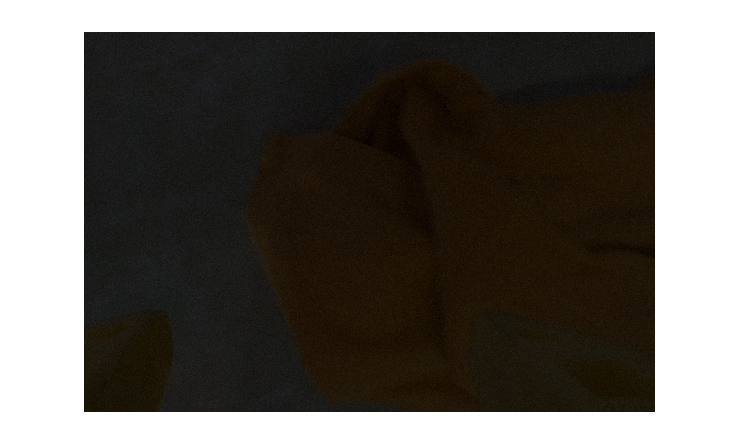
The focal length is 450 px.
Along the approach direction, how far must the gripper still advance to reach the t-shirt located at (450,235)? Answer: 3.0 inches
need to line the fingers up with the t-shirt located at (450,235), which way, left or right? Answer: right
